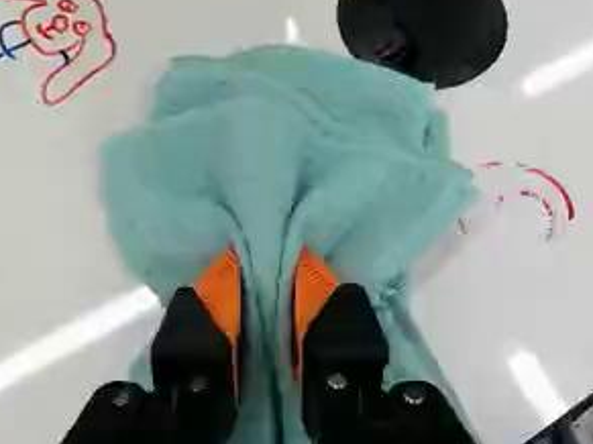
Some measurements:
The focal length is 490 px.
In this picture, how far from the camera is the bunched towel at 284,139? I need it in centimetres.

19.7 cm

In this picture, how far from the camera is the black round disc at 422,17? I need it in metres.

0.257 m

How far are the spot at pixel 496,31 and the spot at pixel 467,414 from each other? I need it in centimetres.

18.8 cm

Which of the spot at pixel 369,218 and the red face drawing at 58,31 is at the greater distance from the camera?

the red face drawing at 58,31

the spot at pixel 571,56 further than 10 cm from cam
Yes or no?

yes

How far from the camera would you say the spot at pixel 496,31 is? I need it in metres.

0.256 m

